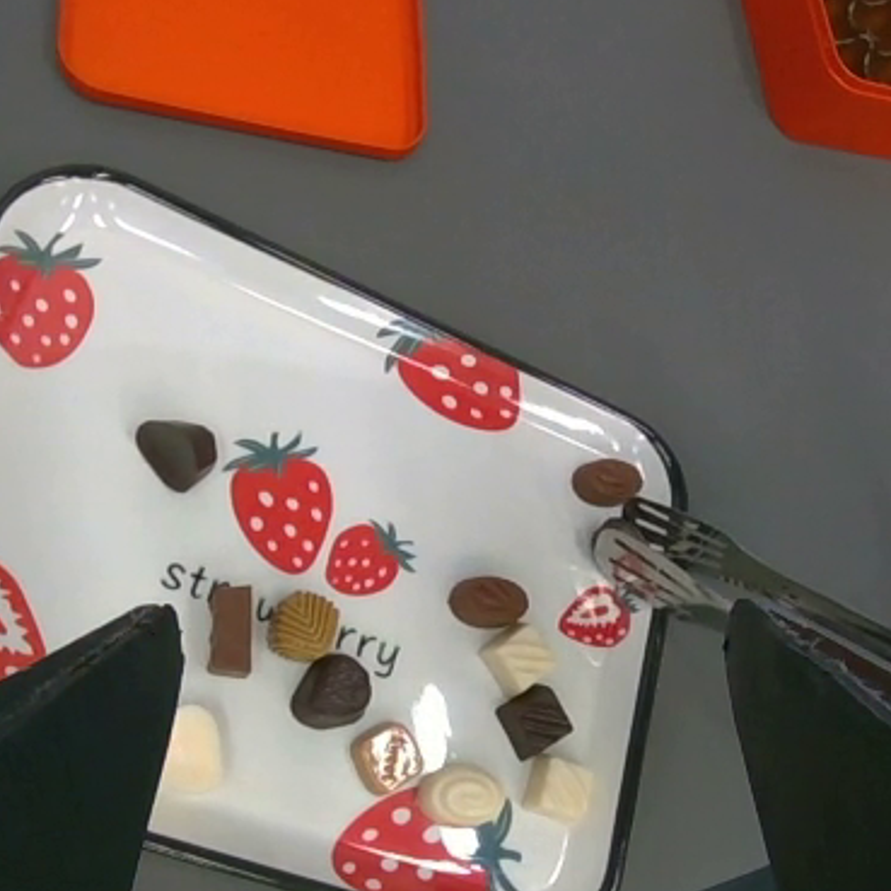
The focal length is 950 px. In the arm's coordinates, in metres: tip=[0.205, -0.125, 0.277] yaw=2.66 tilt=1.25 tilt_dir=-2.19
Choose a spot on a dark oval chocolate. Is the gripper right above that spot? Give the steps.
Dark oval chocolate: at (332, 694)
Going straight down, the gripper lands at: (210, 756)
Offset right in the image: about 0.048 m
Offset up in the image: about 0.027 m
Image right, in the arm's axes = (cos(yaw), sin(yaw)) = (cos(2.66), sin(2.66)) = (-0.886, 0.463)
Image up, in the arm's axes = (-sin(yaw), cos(yaw)) = (-0.463, -0.886)
Move = offset right * image right + offset up * image up = 0.048 * (-0.886, 0.463) + 0.027 * (-0.463, -0.886) = (-0.055, -0.002) m
Target = tip + move = (0.205, -0.125) + (-0.055, -0.002) = (0.150, -0.127) m
Distance to move = sqrt((-0.055)^2 + (-0.002)^2) = 0.055 m
Lined up (within 0.02 m)? 0.055 >= 0.02, so no
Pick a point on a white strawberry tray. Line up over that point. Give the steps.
White strawberry tray: at (1, 525)
Going straight down, the gripper lands at: (210, 756)
Offset right in the image: about -0.087 m
Offset up in the image: about 0.087 m
Image right, in the arm's axes = (cos(yaw), sin(yaw)) = (cos(2.66), sin(2.66)) = (-0.886, 0.463)
Image up, in the arm's axes = (-sin(yaw), cos(yaw)) = (-0.463, -0.886)
Move = offset right * image right + offset up * image up = -0.087 * (-0.886, 0.463) + 0.087 * (-0.463, -0.886) = (0.037, -0.117) m
Target = tip + move = (0.205, -0.125) + (0.037, -0.117) = (0.242, -0.242) m
Distance to move = sqrt(0.037^2 + (-0.117)^2) = 0.123 m
Already lined up (within 0.02 m)? 0.123 >= 0.02, so no
